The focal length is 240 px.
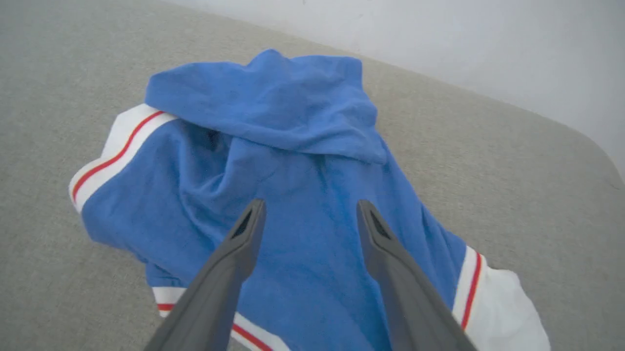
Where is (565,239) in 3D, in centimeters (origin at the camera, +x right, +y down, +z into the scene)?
(26.1, 6.6, 23.3)

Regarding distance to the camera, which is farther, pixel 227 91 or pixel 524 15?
pixel 524 15

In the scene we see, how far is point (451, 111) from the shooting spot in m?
0.304

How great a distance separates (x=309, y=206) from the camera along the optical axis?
173mm

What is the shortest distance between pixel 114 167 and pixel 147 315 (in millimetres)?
103

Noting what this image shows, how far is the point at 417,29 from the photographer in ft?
1.360

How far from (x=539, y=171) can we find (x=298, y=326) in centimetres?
32.1

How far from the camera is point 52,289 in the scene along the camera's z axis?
0.533ft

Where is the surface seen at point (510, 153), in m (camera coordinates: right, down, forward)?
(0.240, -0.026, 0.281)

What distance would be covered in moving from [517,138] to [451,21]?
0.744 feet

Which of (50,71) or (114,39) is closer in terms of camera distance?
(50,71)

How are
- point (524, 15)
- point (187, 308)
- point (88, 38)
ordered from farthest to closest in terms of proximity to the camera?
point (524, 15) > point (88, 38) > point (187, 308)

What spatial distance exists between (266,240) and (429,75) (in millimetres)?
482

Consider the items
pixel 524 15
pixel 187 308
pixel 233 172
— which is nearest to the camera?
pixel 187 308

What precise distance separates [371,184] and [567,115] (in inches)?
21.61

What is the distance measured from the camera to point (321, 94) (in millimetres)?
189

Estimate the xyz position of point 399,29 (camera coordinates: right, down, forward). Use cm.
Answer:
(16.0, -25.9, 42.5)

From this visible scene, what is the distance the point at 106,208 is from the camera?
14.6cm

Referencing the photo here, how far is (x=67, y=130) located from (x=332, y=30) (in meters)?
0.436

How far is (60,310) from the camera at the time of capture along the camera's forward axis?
159 millimetres

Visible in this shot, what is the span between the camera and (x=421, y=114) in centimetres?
28.9

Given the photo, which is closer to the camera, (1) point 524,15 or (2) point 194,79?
(2) point 194,79

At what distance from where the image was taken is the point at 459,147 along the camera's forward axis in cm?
26.9
